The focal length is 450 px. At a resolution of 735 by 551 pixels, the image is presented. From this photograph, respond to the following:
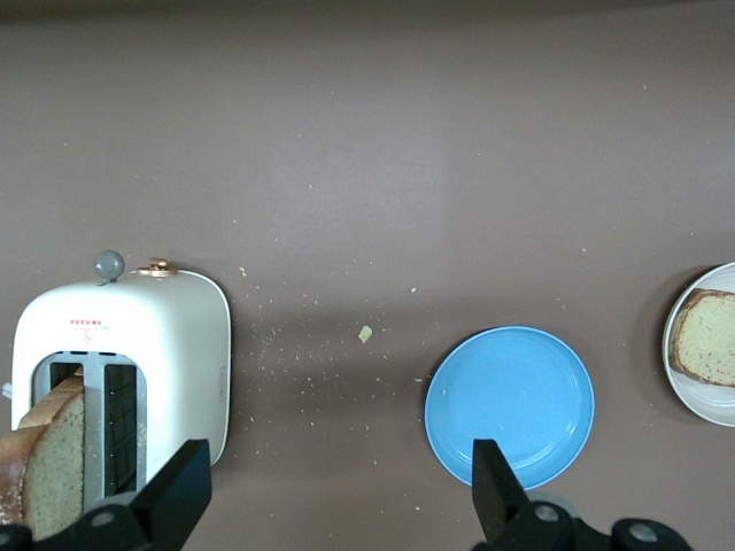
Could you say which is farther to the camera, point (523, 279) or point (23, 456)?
point (523, 279)

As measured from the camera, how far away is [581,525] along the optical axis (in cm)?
10.4

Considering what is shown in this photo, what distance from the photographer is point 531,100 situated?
1.644ft

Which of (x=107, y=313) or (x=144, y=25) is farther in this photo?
(x=144, y=25)

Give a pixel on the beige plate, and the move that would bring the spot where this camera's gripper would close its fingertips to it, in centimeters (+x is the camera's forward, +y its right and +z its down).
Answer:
(690, 392), offset (36.5, 39.4, 7.2)

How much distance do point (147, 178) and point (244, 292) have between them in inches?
6.45

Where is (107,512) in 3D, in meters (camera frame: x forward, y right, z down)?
(0.105, -0.063, 0.055)

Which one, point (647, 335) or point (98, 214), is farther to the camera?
point (647, 335)

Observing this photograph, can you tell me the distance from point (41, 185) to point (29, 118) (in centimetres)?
7.1

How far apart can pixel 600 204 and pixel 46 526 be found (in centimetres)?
60.0

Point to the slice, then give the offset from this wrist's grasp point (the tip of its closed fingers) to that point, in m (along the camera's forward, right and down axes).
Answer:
(706, 339), offset (0.347, 0.399, 0.006)

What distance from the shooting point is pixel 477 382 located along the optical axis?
1.712ft

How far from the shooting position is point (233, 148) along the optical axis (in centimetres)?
49.1

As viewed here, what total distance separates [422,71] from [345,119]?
101 millimetres

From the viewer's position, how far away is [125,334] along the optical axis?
34.4 cm

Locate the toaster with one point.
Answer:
(126, 344)

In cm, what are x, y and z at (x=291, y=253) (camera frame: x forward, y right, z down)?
(50.5, -9.1, -3.1)

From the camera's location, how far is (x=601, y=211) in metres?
0.517

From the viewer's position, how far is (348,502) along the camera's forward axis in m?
0.535

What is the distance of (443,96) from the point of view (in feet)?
1.628
